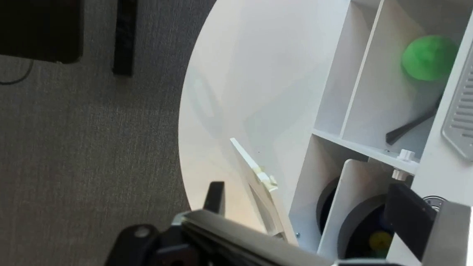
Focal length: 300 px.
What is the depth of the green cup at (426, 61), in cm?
41.5
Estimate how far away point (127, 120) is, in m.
1.268
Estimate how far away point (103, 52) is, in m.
1.192
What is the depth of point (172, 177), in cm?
135.8
